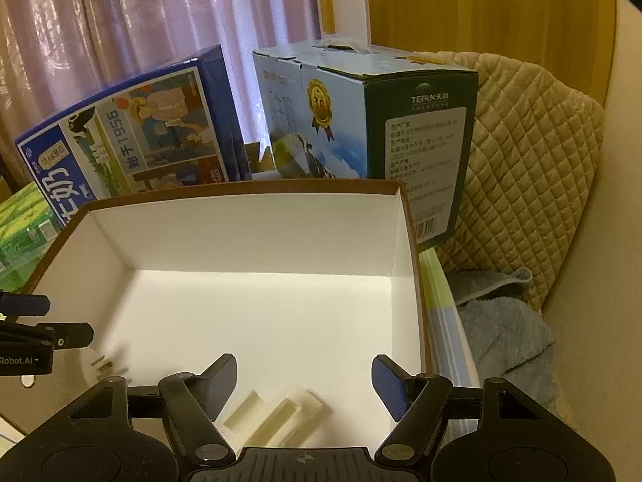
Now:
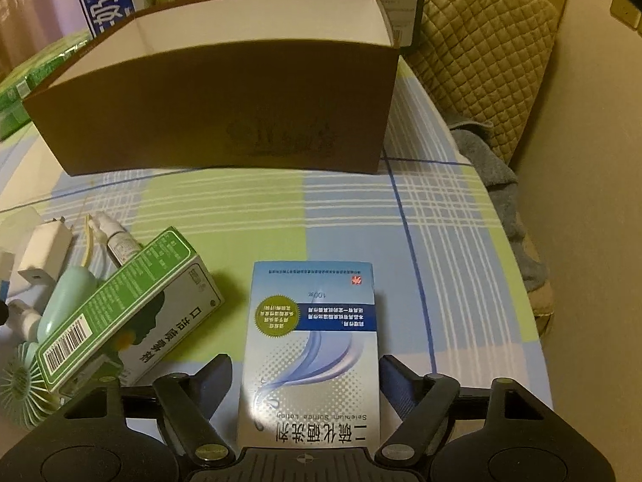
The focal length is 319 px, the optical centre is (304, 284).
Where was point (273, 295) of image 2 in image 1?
out of view
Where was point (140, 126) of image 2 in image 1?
hidden
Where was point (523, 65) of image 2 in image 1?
[567, 193]
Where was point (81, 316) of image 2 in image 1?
out of view
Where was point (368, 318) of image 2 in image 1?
out of view
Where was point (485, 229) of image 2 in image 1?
out of view
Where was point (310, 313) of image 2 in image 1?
out of view
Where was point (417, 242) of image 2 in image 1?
out of view
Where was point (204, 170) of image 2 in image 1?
out of view
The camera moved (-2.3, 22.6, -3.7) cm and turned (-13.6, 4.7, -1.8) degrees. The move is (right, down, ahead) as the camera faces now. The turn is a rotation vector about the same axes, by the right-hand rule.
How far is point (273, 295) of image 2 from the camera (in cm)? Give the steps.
In image 1: out of view, so can't triangulate
Estimated depth ≈ 13.8 cm
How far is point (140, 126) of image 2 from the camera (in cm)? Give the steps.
In image 1: hidden, so can't triangulate
Estimated depth ≈ 21.9 cm
